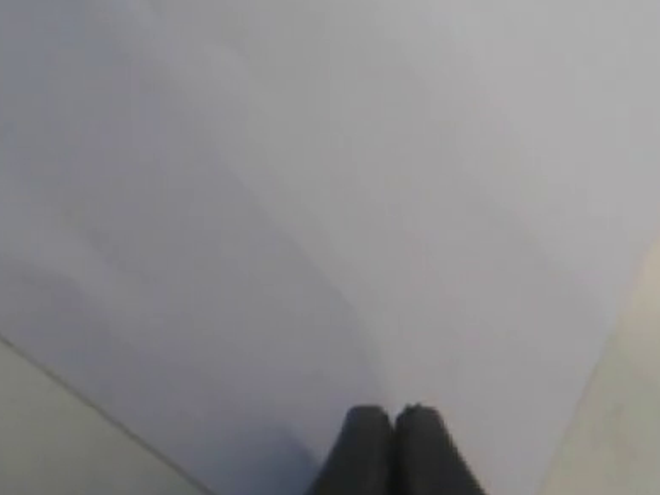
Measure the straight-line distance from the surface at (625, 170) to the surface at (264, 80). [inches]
approximately 3.6 in
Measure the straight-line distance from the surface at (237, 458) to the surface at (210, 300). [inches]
approximately 1.0 in
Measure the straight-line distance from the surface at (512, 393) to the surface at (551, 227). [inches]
approximately 1.5 in
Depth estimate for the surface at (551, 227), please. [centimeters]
approximately 17.7 cm
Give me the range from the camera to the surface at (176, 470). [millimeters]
approximately 130 mm
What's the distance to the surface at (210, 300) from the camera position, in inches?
approximately 5.3 in
